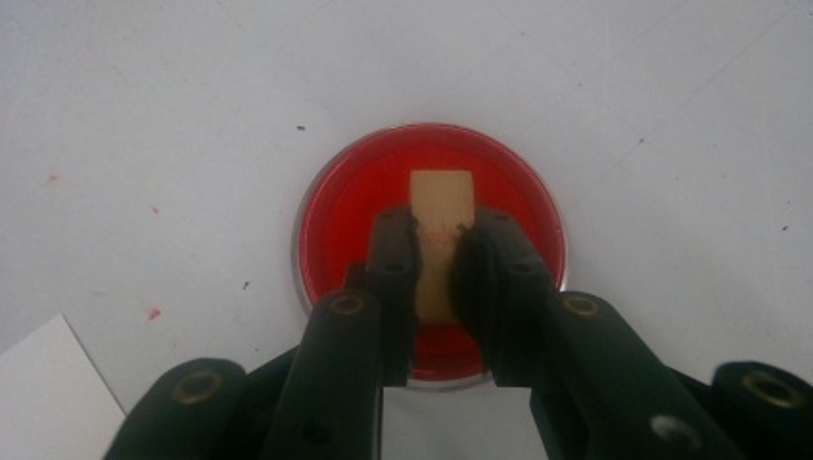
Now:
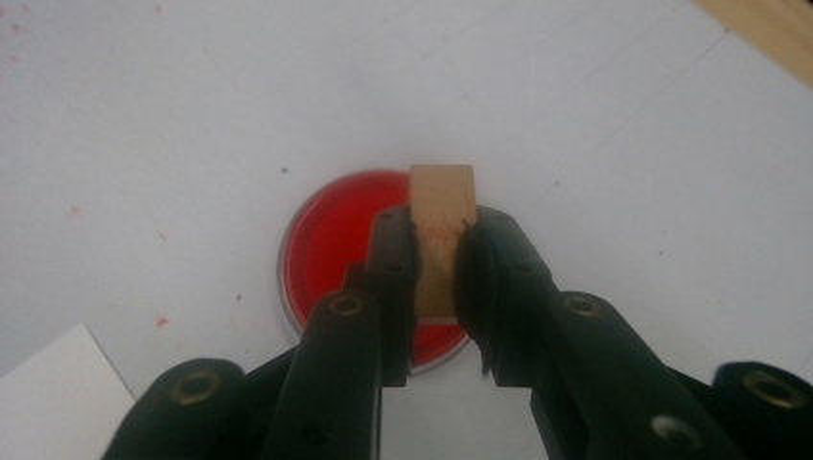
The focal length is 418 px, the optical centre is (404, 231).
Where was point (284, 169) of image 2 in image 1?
[300, 127]
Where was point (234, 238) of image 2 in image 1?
[240, 211]
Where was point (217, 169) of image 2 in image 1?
[220, 128]
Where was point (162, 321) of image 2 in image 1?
[154, 312]
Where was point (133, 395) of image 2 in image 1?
[119, 403]
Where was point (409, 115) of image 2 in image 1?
[452, 59]
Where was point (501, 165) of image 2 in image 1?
[570, 119]
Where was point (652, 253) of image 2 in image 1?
[772, 229]
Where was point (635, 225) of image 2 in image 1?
[747, 192]
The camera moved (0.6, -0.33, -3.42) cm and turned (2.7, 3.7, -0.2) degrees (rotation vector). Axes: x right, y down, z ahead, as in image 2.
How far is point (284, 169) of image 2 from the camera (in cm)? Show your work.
In image 1: (300, 127)
Lens distortion: small
Corrected for the turn = (300, 127) rotated by (-2.7, -3.7, 0.2) degrees = (272, 146)
Disparity in y = 146 - 169 = -23 px
Pixels from centre = 146 - 231 = -85 px
Depth = (focal length * move down - pixels from centre * move ahead) / disparity = (418 * (-0.33) - (-85) * (-3.42)) / (-23) = (-137.94 - 290.7) / (-23) = -428.64 / (-23) = 18.6 cm
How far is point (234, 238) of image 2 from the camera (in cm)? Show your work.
In image 1: (240, 211)
Lens distortion: small
Corrected for the turn = (240, 211) rotated by (-2.7, -3.7, 0.2) degrees = (208, 230)
Disparity in x = 208 - 234 = -26 px
Pixels from centre = 208 - 404 = -196 px
Depth = (focal length * move right - pixels from centre * move ahead) / disparity = (418 * 0.6 - (-196) * (-3.42)) / (-26) = (250.8 - 670.32) / (-26) = -419.52 / (-26) = 16.1 cm
